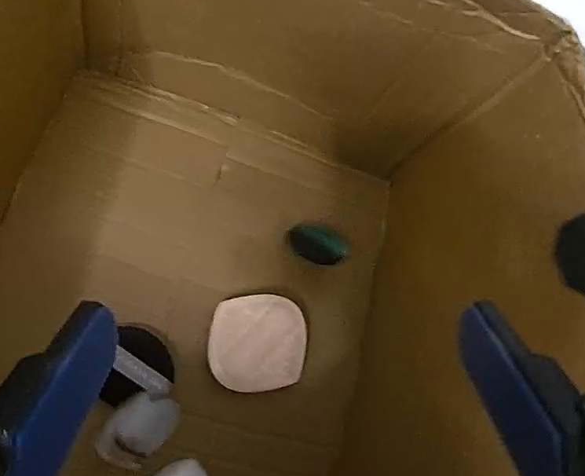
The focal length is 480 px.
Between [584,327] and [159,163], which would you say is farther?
[159,163]

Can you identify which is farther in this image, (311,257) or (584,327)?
(311,257)

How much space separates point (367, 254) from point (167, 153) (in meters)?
0.158

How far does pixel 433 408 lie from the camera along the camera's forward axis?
0.239 m

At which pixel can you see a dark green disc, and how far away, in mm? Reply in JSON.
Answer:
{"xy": [318, 245], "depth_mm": 315}

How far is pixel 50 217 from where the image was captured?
287 mm

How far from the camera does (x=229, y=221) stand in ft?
1.059

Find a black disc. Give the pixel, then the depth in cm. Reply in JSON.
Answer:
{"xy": [141, 355], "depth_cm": 27.8}

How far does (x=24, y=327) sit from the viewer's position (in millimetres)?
269

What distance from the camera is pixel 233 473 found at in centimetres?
28.9

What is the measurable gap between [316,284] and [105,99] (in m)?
0.195

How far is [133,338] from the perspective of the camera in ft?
0.913

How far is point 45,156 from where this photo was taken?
0.292 metres

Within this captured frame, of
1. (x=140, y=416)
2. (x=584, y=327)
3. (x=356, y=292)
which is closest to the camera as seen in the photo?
(x=584, y=327)

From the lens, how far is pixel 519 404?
0.093 metres

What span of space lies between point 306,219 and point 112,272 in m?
0.137

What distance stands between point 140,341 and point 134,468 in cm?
8.2

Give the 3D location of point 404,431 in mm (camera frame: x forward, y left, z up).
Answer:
(255, -63, -110)

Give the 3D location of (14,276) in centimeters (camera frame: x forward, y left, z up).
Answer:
(27.3, 17.5, -3.0)
